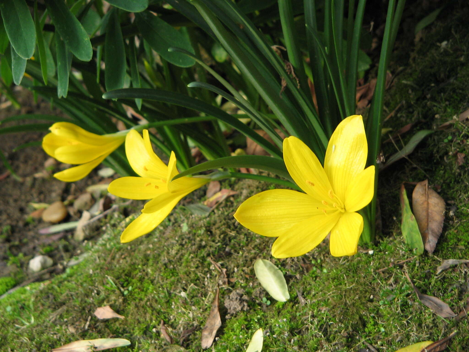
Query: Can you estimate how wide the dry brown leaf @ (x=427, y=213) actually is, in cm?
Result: 1.6 cm
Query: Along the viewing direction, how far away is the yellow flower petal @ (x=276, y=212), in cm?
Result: Depth: 26.7 cm.
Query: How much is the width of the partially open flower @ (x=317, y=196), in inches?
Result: 2.8 in
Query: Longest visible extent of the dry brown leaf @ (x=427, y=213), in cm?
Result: It measures roughly 3.9 cm.
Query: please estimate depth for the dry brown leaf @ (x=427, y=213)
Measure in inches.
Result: 11.7 in, roughly.
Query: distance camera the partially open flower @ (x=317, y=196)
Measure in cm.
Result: It's 26.9 cm away.
